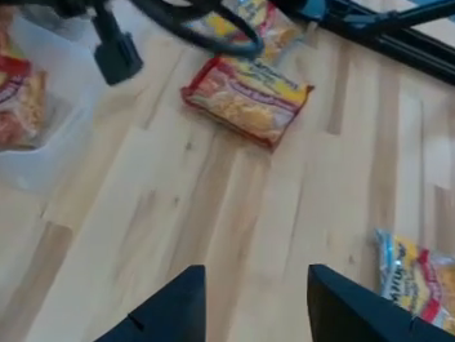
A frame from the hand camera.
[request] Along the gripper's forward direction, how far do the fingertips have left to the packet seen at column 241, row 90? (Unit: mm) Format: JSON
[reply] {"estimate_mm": 443}
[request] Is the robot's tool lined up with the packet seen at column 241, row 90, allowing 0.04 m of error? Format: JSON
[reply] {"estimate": true}
